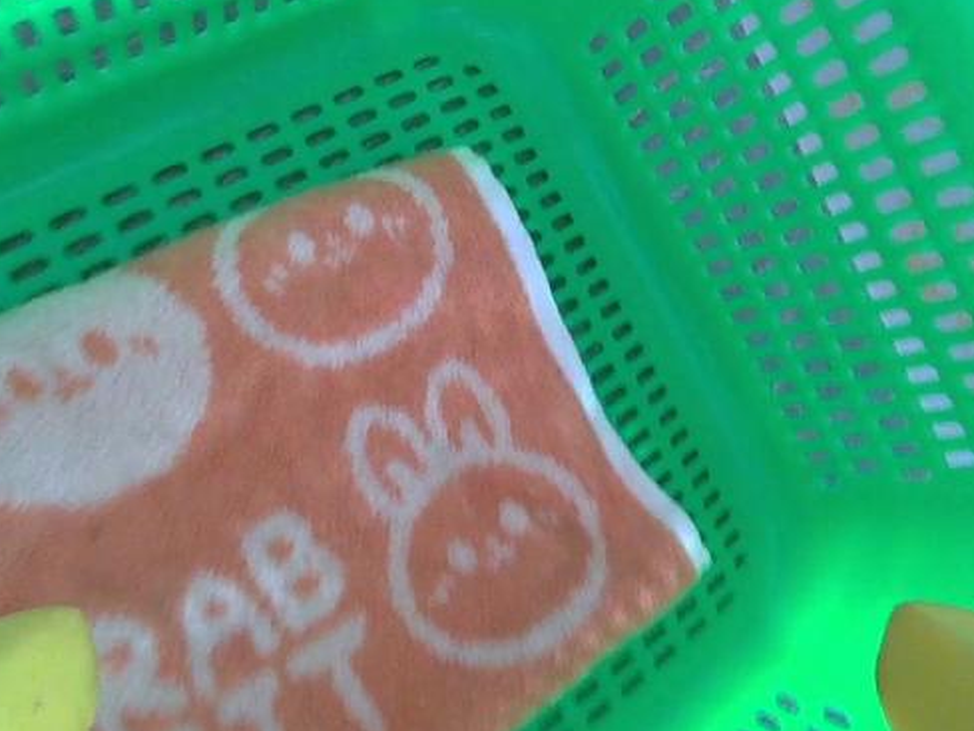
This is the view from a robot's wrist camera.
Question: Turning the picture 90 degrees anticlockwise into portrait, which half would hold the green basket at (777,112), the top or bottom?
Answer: top

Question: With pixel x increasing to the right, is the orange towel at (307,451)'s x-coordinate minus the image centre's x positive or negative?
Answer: negative

